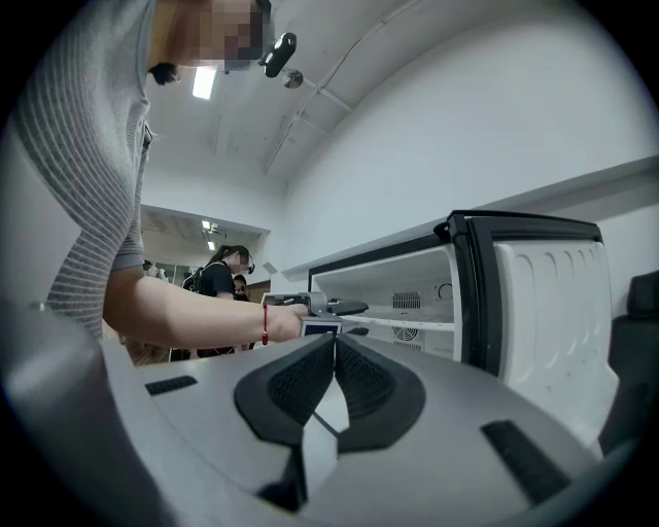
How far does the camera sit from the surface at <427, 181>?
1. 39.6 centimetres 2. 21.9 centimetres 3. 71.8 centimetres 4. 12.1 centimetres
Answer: 3
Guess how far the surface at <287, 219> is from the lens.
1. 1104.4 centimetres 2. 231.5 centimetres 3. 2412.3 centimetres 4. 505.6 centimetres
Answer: 2
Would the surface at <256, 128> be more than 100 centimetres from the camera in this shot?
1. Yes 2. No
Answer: 1
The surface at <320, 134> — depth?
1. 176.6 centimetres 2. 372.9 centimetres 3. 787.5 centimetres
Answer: 1
